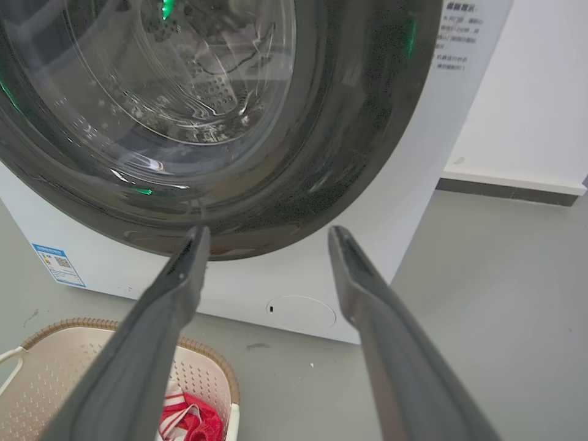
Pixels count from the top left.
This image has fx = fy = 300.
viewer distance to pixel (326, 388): 51.3cm
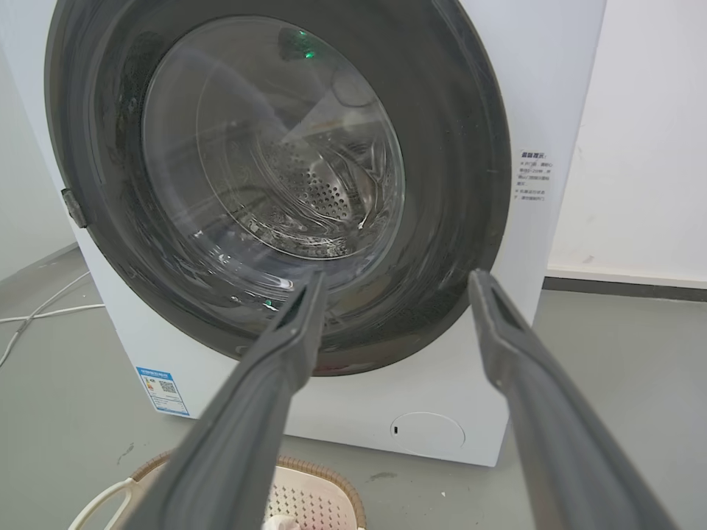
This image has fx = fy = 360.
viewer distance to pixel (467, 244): 34.1cm
